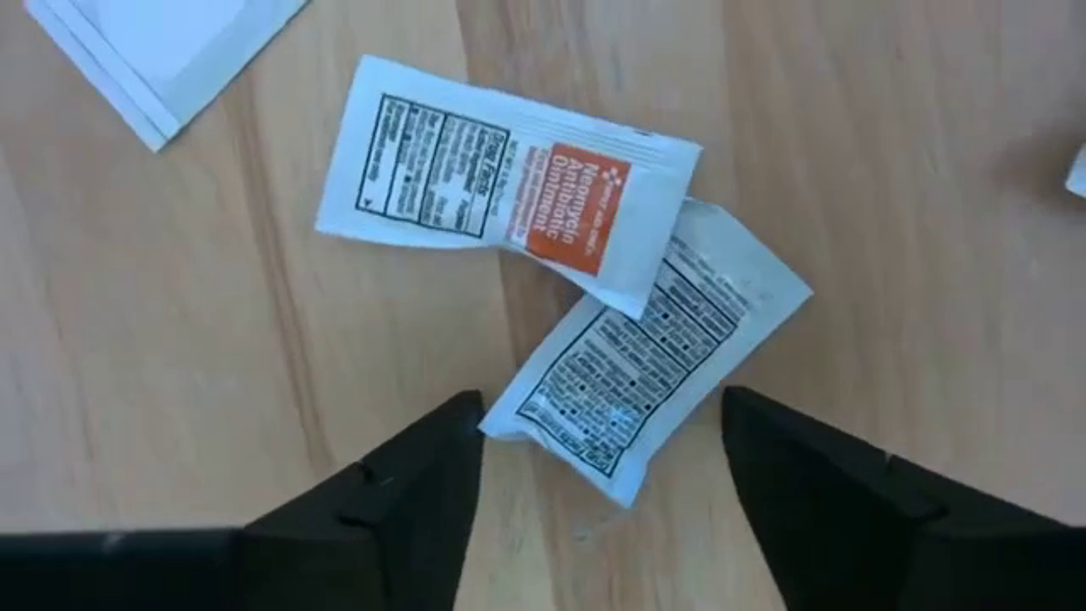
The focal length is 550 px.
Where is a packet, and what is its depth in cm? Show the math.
Location: (472, 168)
Edges: (338, 141), (671, 231)
Apparent size = sqrt((671 - 338)^2 + (231 - 141)^2) = 345 px
Real size ≈ 6.4 cm
Distance = focal length * real size / apparent size = 550 * 6.4 / 345 = 10.2 cm
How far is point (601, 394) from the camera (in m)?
0.11
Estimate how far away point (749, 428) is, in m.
0.09
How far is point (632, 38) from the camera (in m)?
0.10
